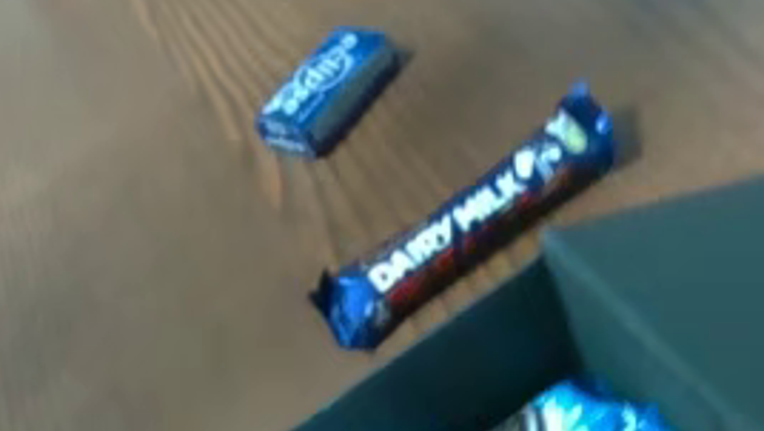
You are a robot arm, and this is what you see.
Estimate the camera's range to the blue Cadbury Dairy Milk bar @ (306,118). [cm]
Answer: 46.4 cm
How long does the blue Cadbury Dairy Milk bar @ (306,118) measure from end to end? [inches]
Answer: 3.2 in
